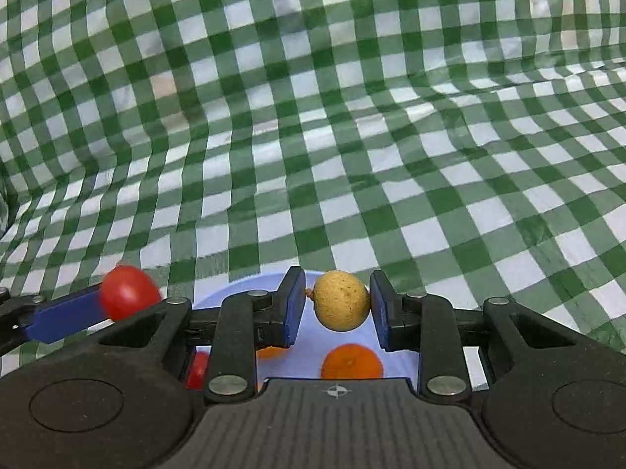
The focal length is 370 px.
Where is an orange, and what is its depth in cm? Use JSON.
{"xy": [347, 360], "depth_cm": 20.3}
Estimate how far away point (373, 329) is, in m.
0.233
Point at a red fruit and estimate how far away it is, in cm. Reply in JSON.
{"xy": [127, 291], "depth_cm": 14.2}
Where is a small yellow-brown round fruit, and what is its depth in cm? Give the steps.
Pixel: (340, 297)
Opposite edges: (319, 321), (359, 281)
Apparent span = √((359 - 319)² + (321 - 281)²) = 57 px
Real span ≈ 2.0 cm
Depth = focal length × real span / apparent span = 370 × 2.0 / 57 = 13.0 cm
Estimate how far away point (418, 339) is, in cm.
9.2
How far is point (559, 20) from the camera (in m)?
0.456
